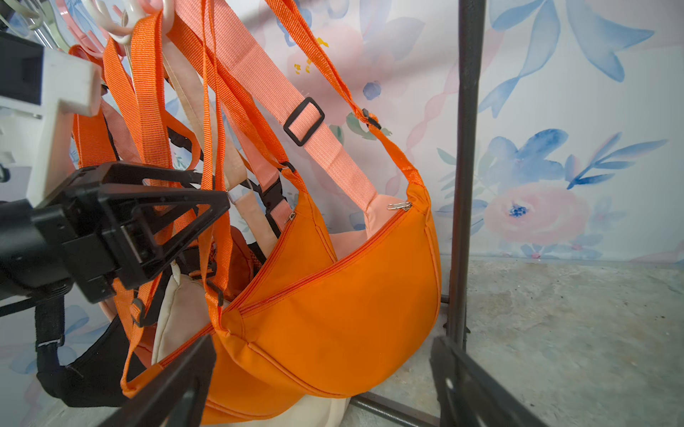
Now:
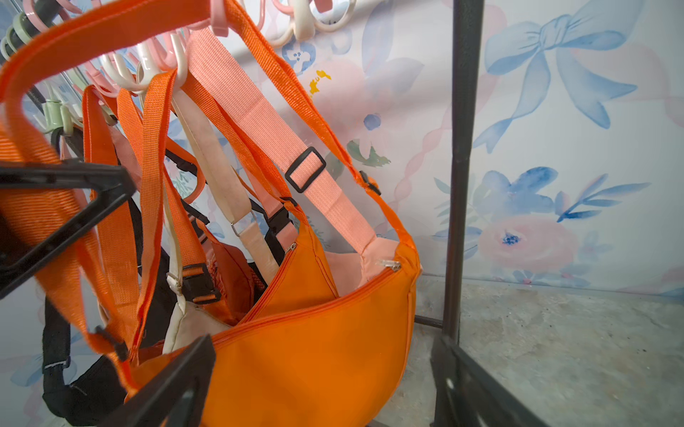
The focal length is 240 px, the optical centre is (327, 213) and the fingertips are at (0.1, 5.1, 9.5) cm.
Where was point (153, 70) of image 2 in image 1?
[137, 12]
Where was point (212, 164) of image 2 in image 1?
[204, 124]
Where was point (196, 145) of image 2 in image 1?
[188, 104]
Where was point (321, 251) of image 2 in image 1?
[321, 221]
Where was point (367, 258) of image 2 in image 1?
[372, 215]
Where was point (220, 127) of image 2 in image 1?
[211, 82]
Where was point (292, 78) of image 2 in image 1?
[294, 12]
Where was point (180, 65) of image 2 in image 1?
[166, 5]
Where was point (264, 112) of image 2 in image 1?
[259, 59]
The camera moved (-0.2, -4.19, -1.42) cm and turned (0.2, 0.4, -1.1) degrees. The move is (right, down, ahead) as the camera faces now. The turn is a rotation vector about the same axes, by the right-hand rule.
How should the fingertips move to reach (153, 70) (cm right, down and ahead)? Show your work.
In image 1: (137, 12)
Lens distortion: small
With the camera's turn undone = (137, 12) rotated by (-0.2, -0.4, 1.1) degrees = (139, 9)
Shift in y = 9 - 70 = -61 px
Pixels from centre = 9 - 213 = -204 px
Depth = (focal length * move down - pixels from centre * move ahead) / shift = (240 * (-4.19) - (-204) * (-1.42)) / (-61) = (-1005.6 - 289.68) / (-61) = -1295.28 / (-61) = 21.2 cm
Right of the camera ~ -15.3 cm
Down from the camera ~ -11.8 cm
Offset = (right, down, depth) - fingertips = (-15.3, -11.8, 21.2) - (0.1, 5.1, 9.5) = (-15.4, -16.9, 11.7) cm
Between the fingers? no
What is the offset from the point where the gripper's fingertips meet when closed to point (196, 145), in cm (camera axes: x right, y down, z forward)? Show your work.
In image 1: (188, 104)
Lens distortion: small
With the camera's turn undone = (188, 104) rotated by (-0.2, -0.4, 1.1) degrees = (188, 102)
Shift in y = 102 - 145 = -43 px
Pixels from centre = 102 - 213 = -111 px
Depth = (focal length * move down - pixels from centre * move ahead) / shift = (240 * (-4.19) - (-111) * (-1.42)) / (-43) = (-1005.6 - 157.62) / (-43) = -1163.22 / (-43) = 27.1 cm
Right of the camera ~ -14.6 cm
Down from the camera ~ -7.2 cm
Offset = (right, down, depth) - fingertips = (-14.6, -7.2, 27.1) - (0.1, 5.1, 9.5) = (-14.7, -12.3, 17.6) cm
Between the fingers? no
